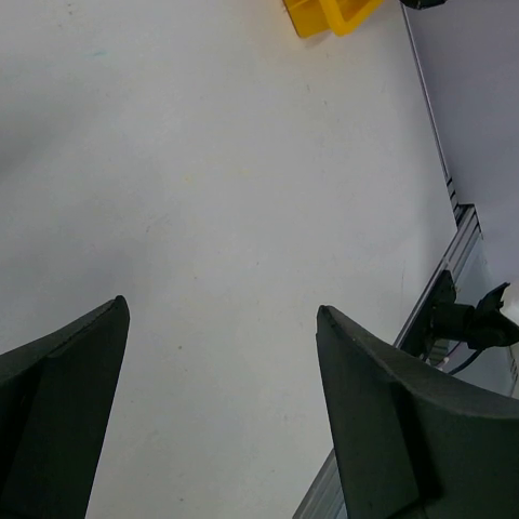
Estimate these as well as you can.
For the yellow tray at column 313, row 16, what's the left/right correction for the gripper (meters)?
0.082 right

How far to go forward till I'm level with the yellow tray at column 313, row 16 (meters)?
0.419

